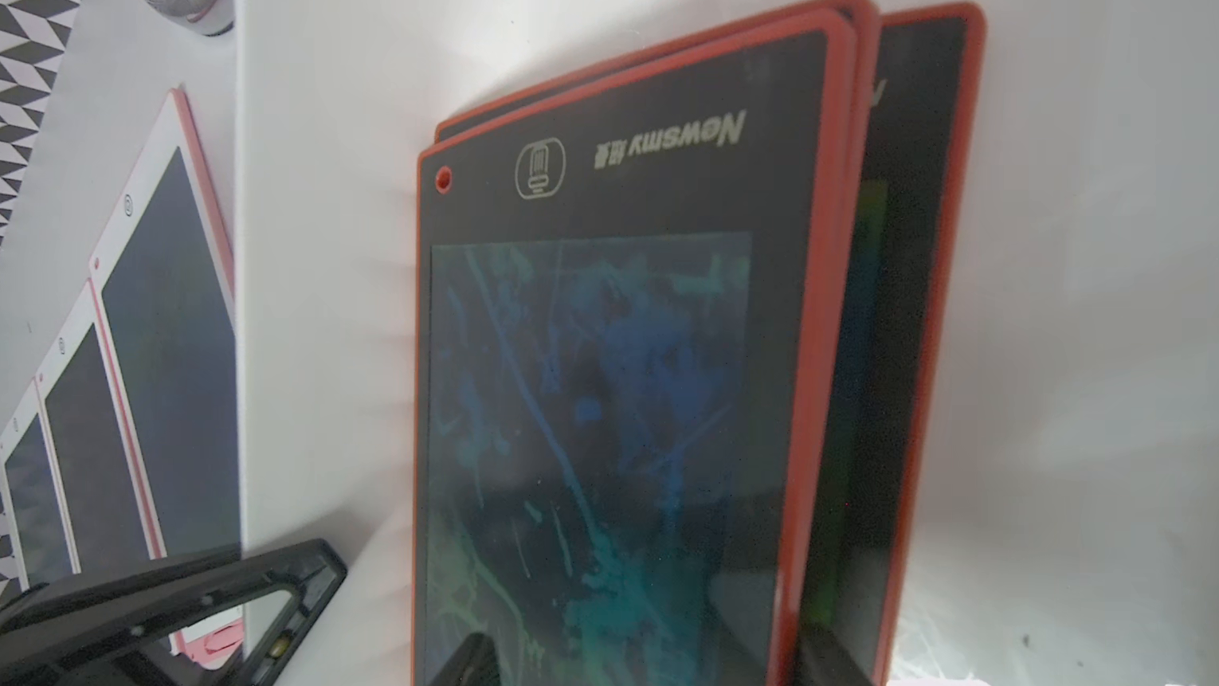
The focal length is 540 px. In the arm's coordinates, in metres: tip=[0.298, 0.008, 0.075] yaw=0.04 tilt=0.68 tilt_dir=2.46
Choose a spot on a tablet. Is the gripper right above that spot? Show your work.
Tablet: at (636, 215)
Spot straight below the gripper: (630, 614)
Error right in the image ~ 0.001 m
Error up in the image ~ 0.075 m
Image right, in the arm's axes = (cos(yaw), sin(yaw)) = (cos(0.04), sin(0.04)) = (0.999, 0.040)
Image up, in the arm's axes = (-sin(yaw), cos(yaw)) = (-0.040, 0.999)
Move = error right * image right + error up * image up = 0.001 * (0.999, 0.040) + 0.075 * (-0.040, 0.999) = (-0.002, 0.075) m
Target = tip + move = (0.298, 0.008) + (-0.002, 0.075) = (0.296, 0.083) m
Length of the move = sqrt((-0.002)**2 + 0.075**2) = 0.075 m
Lined up (within 0.02 m)? 0.075 >= 0.02, so no
